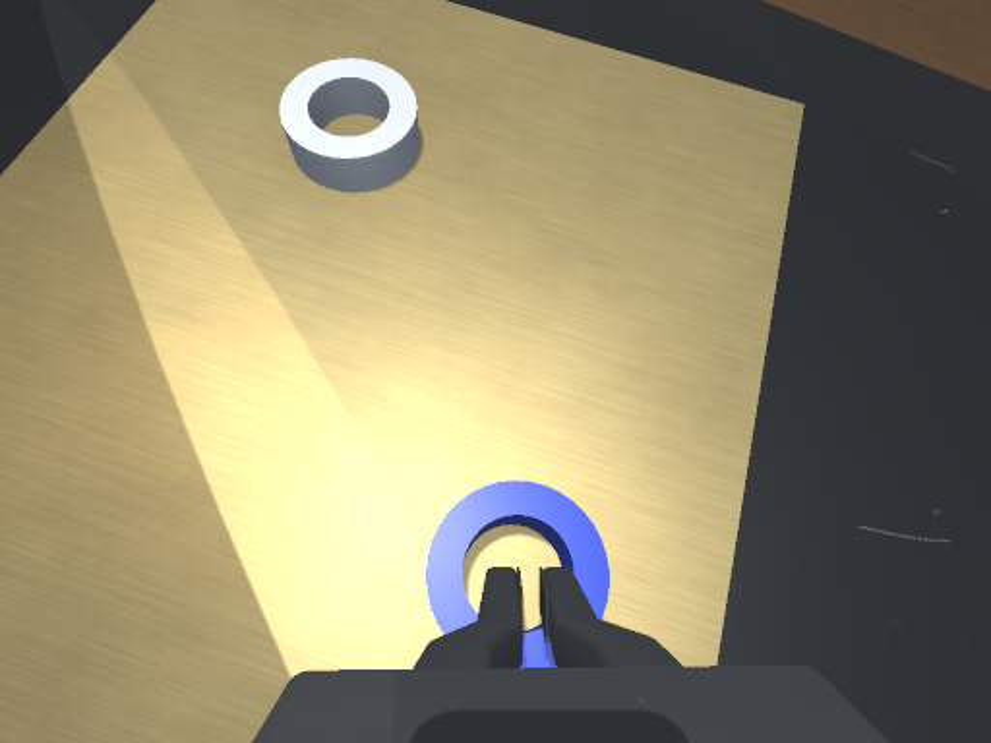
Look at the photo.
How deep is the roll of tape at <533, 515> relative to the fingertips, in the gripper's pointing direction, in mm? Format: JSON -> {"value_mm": 17}
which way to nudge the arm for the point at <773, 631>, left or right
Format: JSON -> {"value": "right"}
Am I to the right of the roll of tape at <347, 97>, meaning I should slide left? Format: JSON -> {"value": true}
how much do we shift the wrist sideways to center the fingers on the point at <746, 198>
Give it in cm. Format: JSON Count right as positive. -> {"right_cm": 9.9}
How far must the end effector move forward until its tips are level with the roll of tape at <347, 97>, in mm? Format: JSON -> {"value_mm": 99}
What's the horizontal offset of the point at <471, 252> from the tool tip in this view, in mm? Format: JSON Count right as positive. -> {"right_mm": -18}
